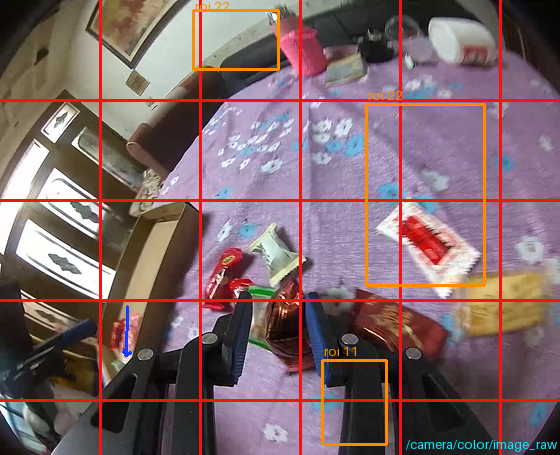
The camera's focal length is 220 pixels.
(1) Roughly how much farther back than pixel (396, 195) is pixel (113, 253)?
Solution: About 87.7 inches.
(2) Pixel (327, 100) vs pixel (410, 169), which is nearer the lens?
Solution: Pixel (410, 169) is the nearer one.
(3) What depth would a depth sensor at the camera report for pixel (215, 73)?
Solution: Its depth is about 52.9 inches.
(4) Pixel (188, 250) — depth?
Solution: Depth: 10.8 inches.
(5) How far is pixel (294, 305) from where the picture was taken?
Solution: Roughly 4.5 inches.
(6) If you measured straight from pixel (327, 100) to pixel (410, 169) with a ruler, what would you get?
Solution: Close to 7.0 inches.
